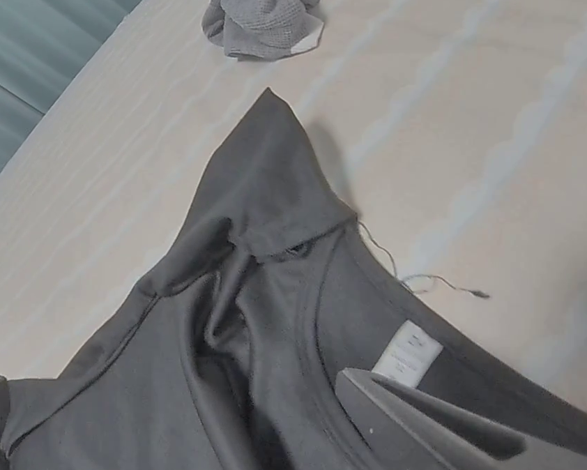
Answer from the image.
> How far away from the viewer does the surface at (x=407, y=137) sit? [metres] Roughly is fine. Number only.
0.22
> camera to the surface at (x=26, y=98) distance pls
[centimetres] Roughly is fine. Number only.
117
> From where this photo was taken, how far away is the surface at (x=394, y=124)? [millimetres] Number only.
233
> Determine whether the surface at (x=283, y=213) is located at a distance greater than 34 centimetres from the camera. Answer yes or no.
No
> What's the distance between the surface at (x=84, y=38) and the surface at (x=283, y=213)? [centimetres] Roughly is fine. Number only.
145
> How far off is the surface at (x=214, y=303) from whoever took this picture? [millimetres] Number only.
234
